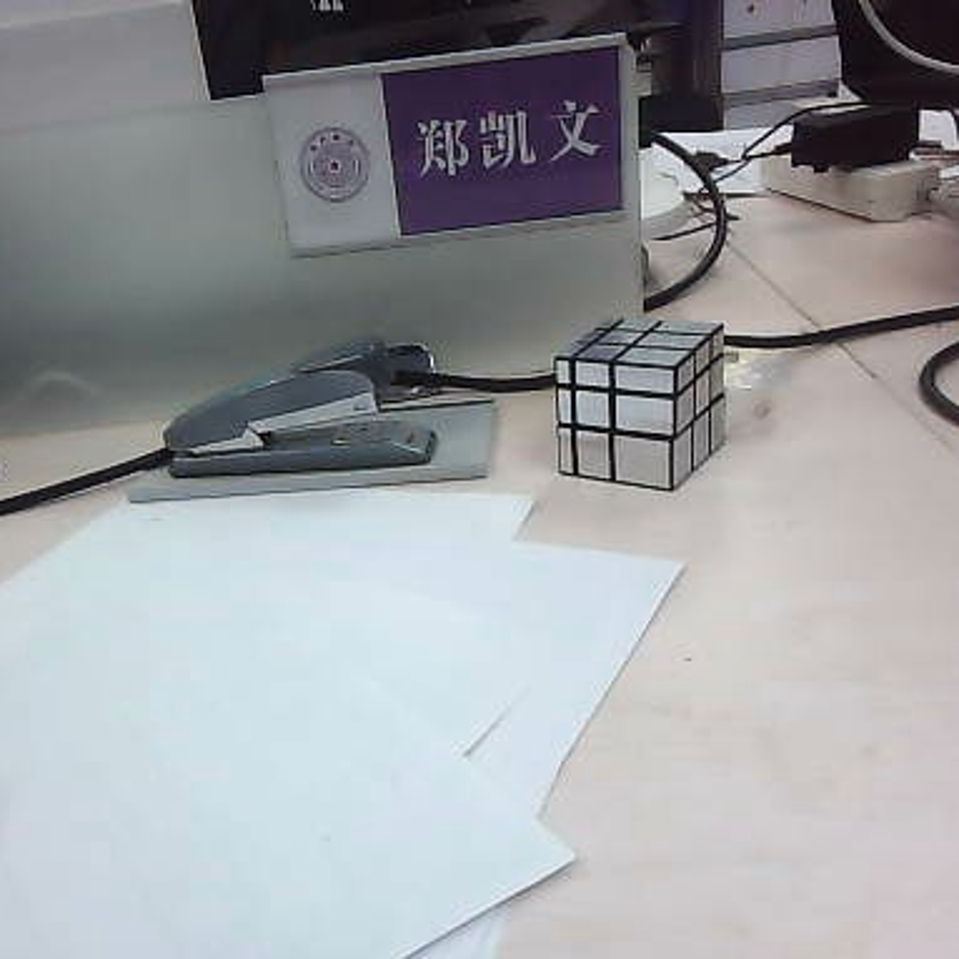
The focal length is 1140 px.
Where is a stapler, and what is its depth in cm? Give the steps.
Pixel: (309, 419)
Endpoints: (295, 363), (302, 468)
Apparent size = √((302 − 295)² + (468 − 363)²) = 105 px
Physical size ≈ 5.1 cm
Distance = focal length × physical size ÷ apparent size = 1140 × 5.1 ÷ 105 = 55.4 cm
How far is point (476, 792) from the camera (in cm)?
34.5
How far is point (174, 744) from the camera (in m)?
0.385
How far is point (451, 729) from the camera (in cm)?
37.3
